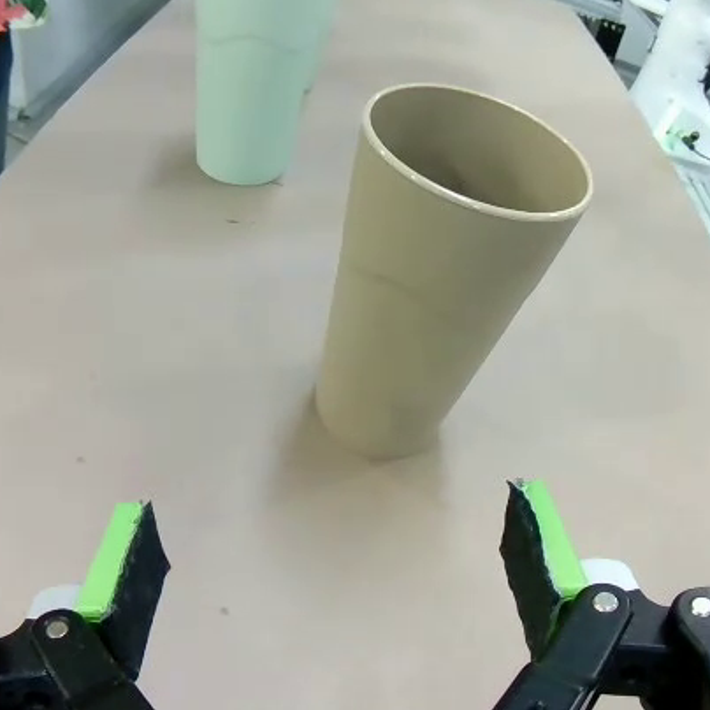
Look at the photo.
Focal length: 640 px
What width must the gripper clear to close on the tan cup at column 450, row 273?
It's about 7.3 cm across.
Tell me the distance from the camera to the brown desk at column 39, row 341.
I'd say 32.6 cm.
